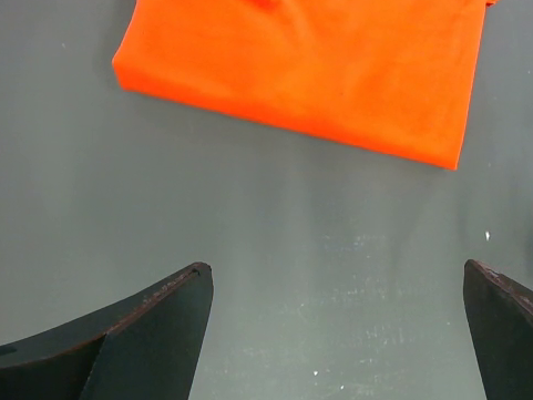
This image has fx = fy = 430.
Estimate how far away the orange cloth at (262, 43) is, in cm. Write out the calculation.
True span ≈ 20.9 cm
Edge pixels: (125, 34), (475, 59)
Apparent span = √((475 − 125)² + (59 − 34)²) = 351 px
Depth = focal length × true span / apparent span = 430 × 20.9 / 351 = 25.6 cm
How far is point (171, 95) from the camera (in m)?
0.227
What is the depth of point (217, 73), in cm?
22.5
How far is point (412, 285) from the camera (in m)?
0.297
